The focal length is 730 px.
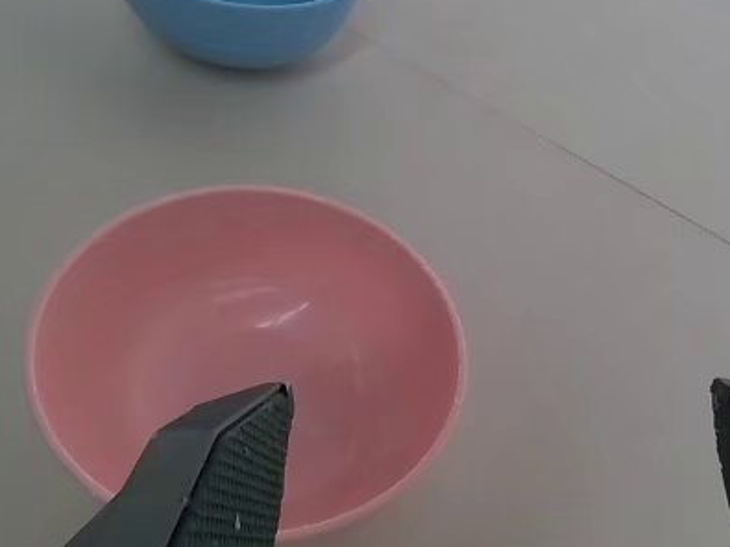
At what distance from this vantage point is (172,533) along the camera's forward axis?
0.064m

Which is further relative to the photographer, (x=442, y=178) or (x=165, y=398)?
(x=442, y=178)

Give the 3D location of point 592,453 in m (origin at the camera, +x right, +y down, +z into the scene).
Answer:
(0.092, 0.073, 0.285)

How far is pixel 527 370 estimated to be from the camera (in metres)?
0.309

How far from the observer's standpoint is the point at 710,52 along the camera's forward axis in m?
0.530

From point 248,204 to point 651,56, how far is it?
0.366 metres

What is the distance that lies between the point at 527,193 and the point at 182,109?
17.9 cm

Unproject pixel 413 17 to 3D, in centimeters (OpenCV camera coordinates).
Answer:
(3.1, -16.1, 47.1)

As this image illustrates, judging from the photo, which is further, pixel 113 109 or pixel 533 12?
pixel 533 12

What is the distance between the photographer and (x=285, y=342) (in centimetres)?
28.0

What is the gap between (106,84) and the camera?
1.243 ft

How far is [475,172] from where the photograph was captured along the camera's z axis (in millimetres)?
385

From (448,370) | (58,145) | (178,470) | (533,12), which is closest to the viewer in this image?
(178,470)

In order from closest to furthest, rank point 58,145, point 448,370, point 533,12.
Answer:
point 448,370
point 58,145
point 533,12

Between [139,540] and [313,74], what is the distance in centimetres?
37.1

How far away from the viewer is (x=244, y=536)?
8.0 cm

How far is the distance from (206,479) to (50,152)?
12.10 inches

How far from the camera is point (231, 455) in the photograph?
3.09 inches

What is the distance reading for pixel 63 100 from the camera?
0.367m

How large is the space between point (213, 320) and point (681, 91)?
0.367 meters

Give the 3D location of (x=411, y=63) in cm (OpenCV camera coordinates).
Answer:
(2.8, -12.3, 43.6)

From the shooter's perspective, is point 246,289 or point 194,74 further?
point 194,74

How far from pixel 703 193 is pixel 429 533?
10.93 inches
